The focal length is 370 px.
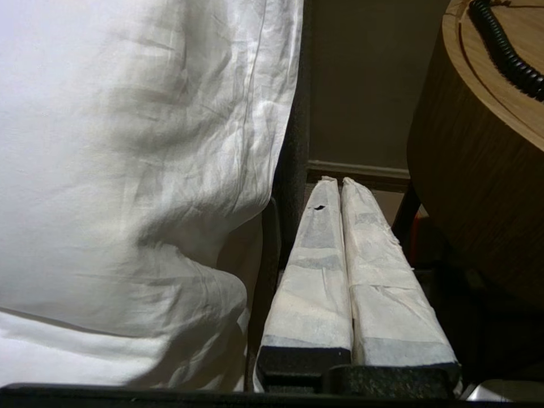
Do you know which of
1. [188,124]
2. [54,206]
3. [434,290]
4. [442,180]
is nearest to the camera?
[54,206]

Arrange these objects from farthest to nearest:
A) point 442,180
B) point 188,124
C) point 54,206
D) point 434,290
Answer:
point 434,290 > point 442,180 > point 188,124 > point 54,206

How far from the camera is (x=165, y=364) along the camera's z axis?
0.695 feet

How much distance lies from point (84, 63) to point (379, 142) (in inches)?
30.83

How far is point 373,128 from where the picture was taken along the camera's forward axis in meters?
0.851

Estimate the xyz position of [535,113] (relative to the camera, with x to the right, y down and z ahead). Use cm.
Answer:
(20.2, -7.0, 26.5)

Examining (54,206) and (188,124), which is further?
(188,124)

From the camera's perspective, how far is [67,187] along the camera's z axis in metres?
0.185

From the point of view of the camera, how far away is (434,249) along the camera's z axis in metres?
0.788

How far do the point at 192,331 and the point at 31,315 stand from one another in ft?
0.268

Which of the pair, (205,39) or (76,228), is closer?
(76,228)

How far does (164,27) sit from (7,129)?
9.9 cm

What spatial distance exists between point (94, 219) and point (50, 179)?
0.027 meters

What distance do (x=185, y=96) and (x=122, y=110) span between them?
0.047 meters

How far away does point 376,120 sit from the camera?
2.713ft

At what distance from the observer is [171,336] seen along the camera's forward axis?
0.206 meters

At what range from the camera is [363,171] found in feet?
3.195

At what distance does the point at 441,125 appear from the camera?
13.16 inches

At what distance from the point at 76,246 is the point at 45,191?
30 mm

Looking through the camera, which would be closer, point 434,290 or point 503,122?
point 503,122

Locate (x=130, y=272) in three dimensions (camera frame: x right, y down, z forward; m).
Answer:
(-0.070, 0.034, 0.191)

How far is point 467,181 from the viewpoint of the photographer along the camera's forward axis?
1.031 feet

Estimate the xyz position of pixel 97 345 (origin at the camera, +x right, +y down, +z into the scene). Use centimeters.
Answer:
(-9.1, 7.4, 20.0)
